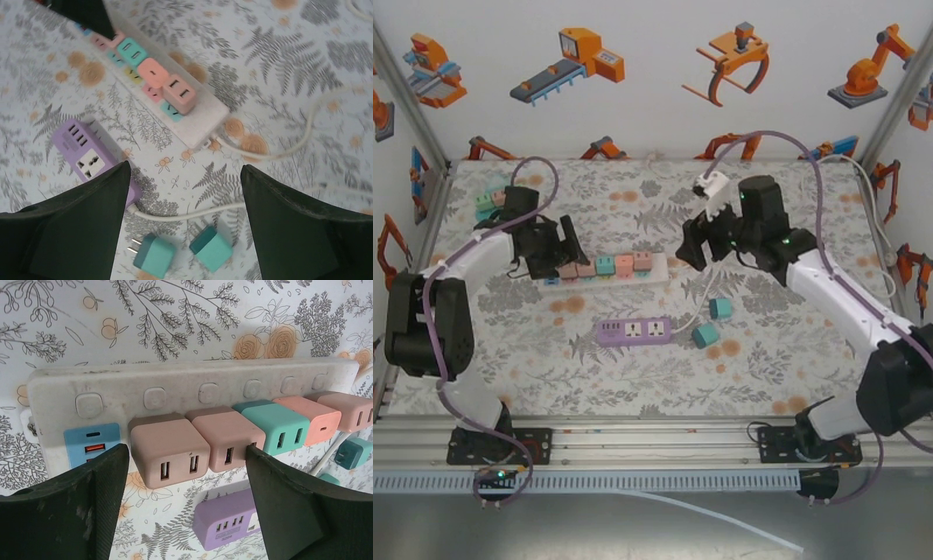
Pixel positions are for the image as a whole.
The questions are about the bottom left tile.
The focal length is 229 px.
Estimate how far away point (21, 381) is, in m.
0.145
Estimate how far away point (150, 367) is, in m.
0.158
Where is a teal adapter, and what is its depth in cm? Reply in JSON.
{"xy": [278, 429], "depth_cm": 15.4}
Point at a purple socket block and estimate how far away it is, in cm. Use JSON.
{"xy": [224, 519], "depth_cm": 25.3}
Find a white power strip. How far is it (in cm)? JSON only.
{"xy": [192, 390], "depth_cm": 16.3}
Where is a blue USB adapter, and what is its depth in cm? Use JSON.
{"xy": [92, 443], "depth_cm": 14.6}
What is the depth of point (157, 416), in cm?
15.7
